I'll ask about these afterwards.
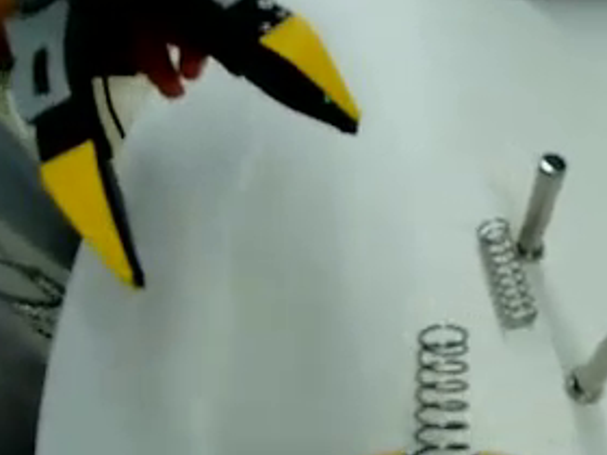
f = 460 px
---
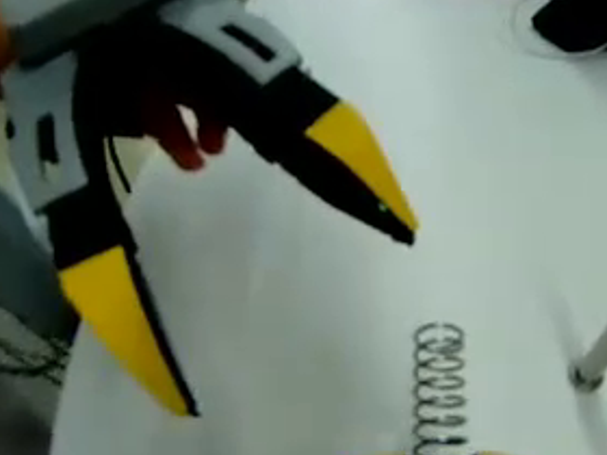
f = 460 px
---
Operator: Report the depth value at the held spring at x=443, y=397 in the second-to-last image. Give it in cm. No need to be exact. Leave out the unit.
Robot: 17
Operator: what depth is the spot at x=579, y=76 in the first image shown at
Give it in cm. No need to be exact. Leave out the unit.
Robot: 29
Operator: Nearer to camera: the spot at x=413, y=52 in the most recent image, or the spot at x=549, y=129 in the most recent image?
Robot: spot at x=549, y=129 in the most recent image
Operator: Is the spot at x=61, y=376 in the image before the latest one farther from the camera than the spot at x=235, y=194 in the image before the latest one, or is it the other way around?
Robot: spot at x=235, y=194 in the image before the latest one
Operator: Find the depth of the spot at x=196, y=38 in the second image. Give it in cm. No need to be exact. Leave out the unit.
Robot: 15
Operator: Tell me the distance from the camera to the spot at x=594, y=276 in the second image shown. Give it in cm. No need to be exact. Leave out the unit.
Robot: 20
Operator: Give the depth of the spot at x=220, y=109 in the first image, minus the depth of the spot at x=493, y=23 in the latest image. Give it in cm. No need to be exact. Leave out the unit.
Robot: -12
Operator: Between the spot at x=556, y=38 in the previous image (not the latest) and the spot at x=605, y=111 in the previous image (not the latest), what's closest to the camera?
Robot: spot at x=605, y=111 in the previous image (not the latest)
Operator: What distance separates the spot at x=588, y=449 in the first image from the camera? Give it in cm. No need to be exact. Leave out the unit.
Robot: 14
